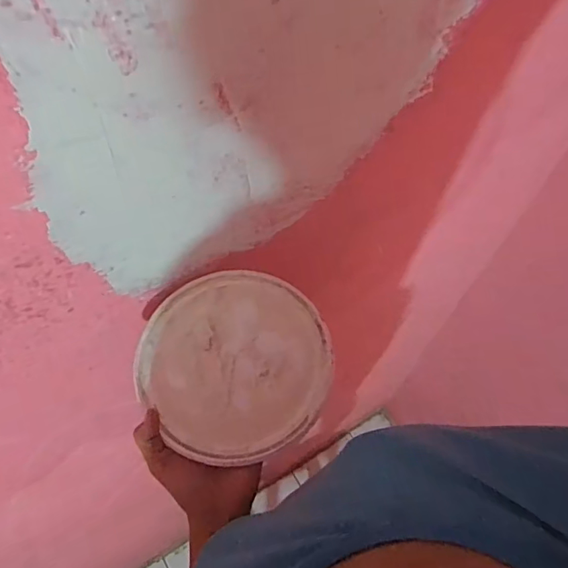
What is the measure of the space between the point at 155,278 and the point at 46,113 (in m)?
0.21

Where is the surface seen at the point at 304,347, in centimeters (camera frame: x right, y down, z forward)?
(1.9, 6.0, 46.7)

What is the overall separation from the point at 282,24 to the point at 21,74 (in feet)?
0.54

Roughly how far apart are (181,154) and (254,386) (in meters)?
0.21

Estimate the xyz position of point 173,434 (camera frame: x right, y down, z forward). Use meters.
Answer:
(-0.095, 0.129, 0.429)

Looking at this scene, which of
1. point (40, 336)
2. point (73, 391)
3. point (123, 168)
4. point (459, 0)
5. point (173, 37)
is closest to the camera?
point (173, 37)

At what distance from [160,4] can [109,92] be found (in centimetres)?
6.0

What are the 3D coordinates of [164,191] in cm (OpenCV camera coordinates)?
(-9.5, -7.3, 39.5)

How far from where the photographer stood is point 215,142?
0.38 m

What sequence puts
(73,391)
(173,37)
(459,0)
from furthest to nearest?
(73,391), (459,0), (173,37)

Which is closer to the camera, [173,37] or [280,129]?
[173,37]

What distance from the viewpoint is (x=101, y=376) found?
1.856 ft

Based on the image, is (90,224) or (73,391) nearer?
(90,224)

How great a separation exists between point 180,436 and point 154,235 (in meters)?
0.17

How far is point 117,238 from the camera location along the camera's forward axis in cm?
40.8

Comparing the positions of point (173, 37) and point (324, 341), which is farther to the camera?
point (324, 341)

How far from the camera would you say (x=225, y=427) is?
0.43 meters

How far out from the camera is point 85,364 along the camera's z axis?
1.761ft

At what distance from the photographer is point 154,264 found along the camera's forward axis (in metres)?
0.46

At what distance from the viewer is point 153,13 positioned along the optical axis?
0.28 m

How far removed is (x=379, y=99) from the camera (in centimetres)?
45.0

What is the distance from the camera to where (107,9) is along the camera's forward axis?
0.26m

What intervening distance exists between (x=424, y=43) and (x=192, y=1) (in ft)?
0.73
